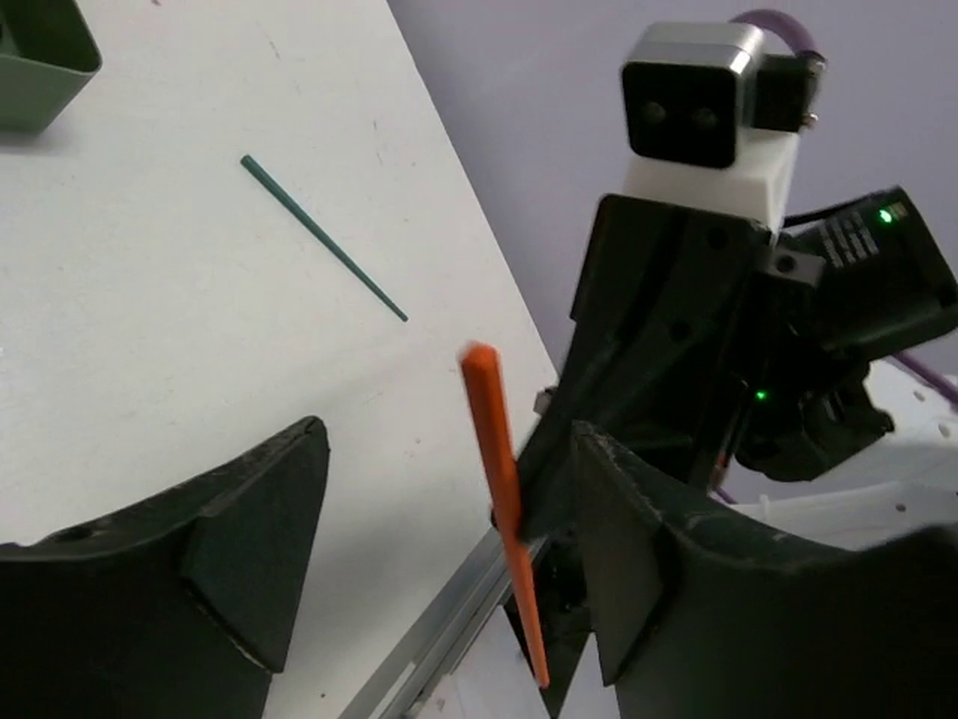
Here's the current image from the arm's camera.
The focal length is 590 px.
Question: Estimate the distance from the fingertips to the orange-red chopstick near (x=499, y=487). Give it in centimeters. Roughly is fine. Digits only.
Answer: 2

